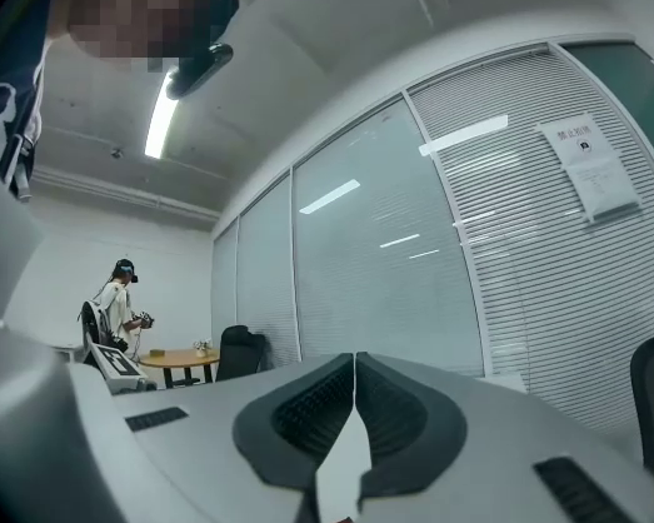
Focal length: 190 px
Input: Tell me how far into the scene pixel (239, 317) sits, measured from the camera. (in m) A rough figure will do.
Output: Roughly 1.93 metres
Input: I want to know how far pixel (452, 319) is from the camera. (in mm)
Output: Roughly 650 millimetres
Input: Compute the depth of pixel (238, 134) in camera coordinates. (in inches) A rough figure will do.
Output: Roughly 93 inches
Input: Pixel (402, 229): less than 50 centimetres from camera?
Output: No
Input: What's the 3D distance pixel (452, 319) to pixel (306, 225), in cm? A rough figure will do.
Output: Roughly 107 centimetres
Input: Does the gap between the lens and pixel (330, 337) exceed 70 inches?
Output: No
